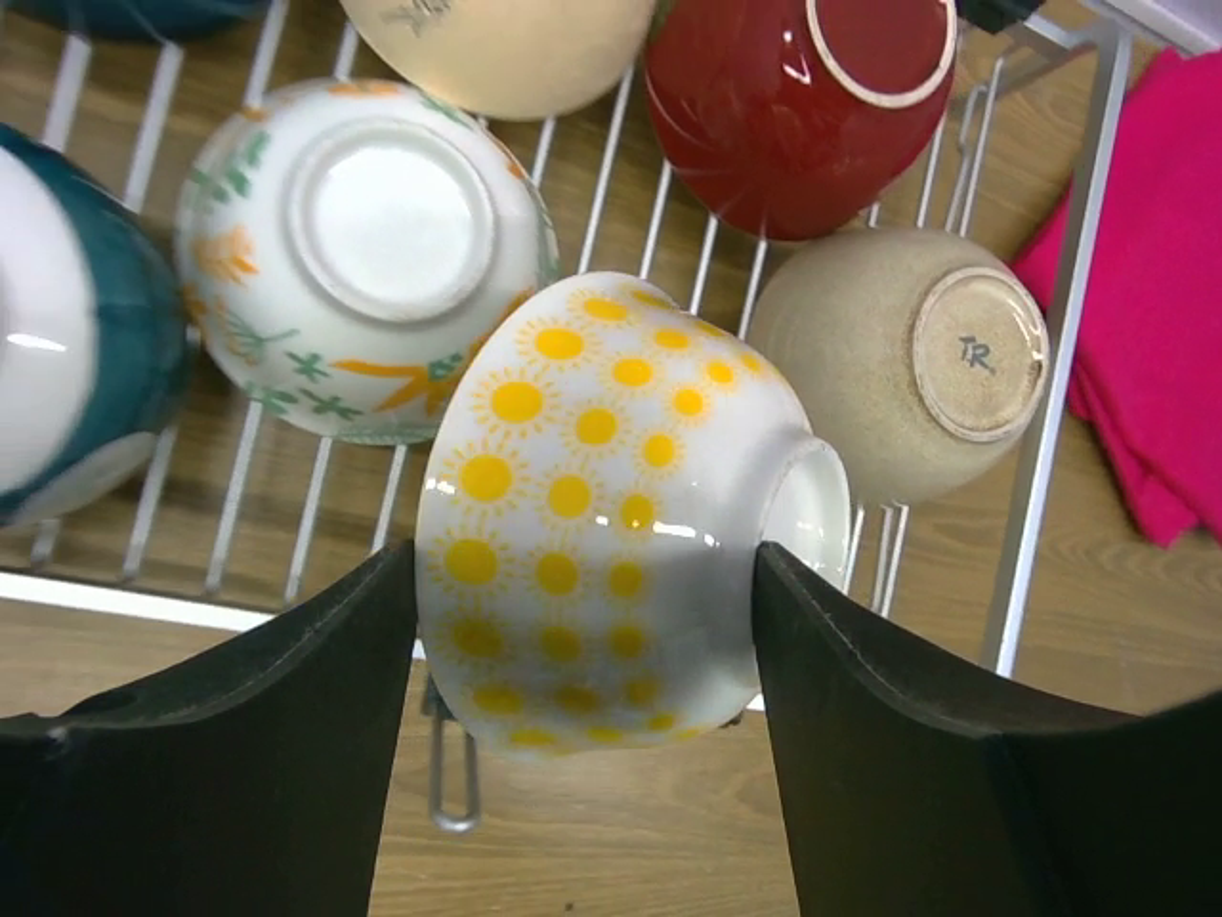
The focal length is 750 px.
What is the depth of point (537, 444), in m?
0.137
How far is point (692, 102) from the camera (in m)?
0.266
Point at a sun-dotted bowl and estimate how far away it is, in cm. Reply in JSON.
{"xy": [592, 478], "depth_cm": 13.5}
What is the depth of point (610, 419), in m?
0.138
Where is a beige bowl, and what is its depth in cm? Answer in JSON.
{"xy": [917, 363], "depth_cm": 24.7}
